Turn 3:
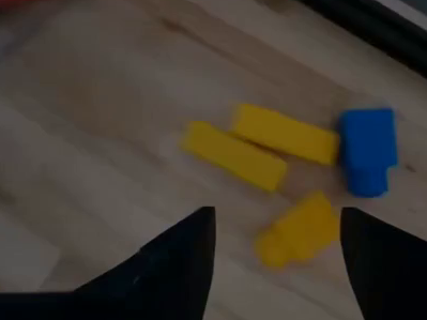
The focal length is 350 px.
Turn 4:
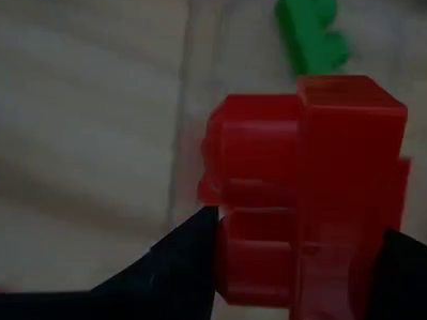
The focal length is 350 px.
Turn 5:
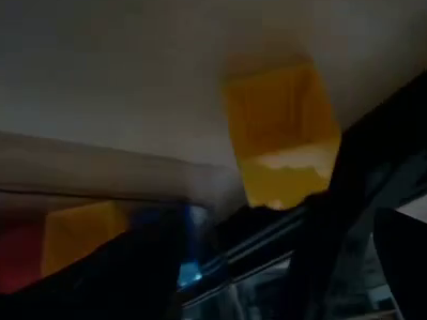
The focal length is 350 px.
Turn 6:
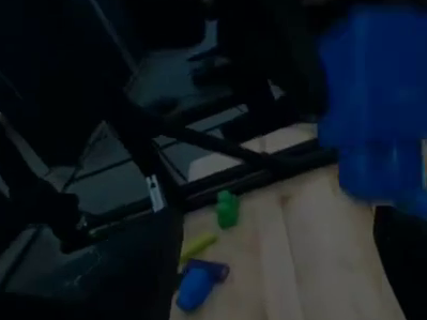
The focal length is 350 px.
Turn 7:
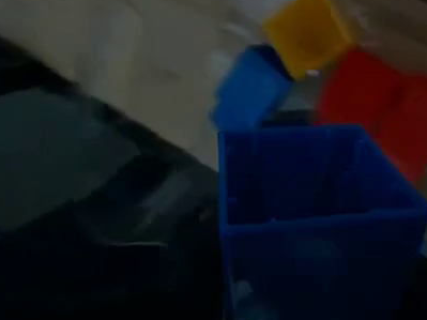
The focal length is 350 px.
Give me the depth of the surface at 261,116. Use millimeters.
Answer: 212
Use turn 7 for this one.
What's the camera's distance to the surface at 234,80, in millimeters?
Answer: 211
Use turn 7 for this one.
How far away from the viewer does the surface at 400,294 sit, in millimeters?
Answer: 62
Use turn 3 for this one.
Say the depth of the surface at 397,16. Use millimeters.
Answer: 234
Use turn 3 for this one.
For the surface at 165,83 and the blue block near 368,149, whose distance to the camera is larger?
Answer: surface at 165,83
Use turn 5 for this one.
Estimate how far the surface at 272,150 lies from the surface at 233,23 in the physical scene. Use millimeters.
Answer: 37
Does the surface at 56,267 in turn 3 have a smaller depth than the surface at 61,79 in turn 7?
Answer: Yes.
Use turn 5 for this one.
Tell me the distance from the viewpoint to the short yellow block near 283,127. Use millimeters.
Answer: 104
